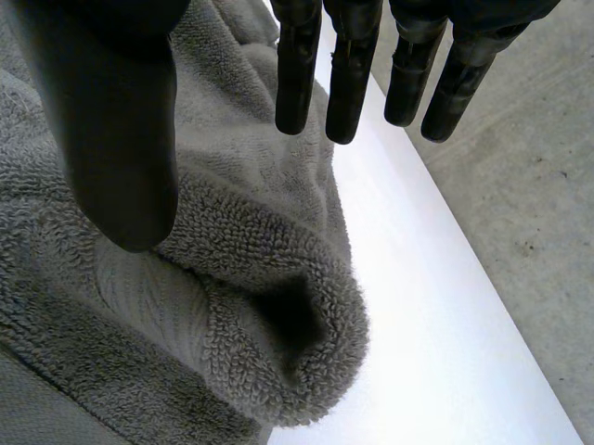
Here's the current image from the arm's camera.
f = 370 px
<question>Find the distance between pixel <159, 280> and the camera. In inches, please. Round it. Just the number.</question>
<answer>5</answer>
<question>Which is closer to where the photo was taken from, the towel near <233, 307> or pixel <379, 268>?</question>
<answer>towel near <233, 307></answer>
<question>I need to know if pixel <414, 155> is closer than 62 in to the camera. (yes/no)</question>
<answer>Yes</answer>
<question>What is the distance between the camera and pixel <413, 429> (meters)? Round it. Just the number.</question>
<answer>0.28</answer>
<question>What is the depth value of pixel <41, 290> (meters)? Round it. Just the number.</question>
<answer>0.12</answer>
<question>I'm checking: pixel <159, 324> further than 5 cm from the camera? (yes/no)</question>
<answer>Yes</answer>
